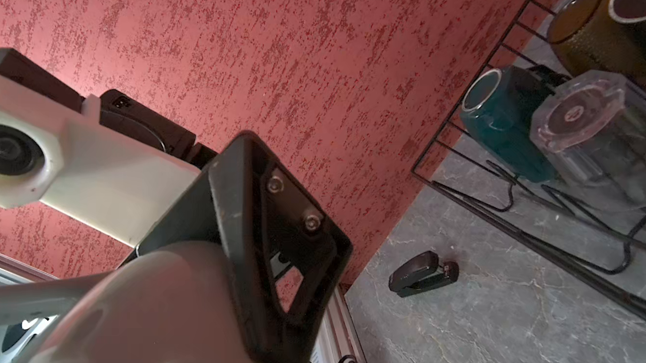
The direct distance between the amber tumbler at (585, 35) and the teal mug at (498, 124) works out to 10.2 cm.
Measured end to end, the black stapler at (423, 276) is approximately 10.3 cm.
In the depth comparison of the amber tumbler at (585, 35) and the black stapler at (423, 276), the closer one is the amber tumbler.
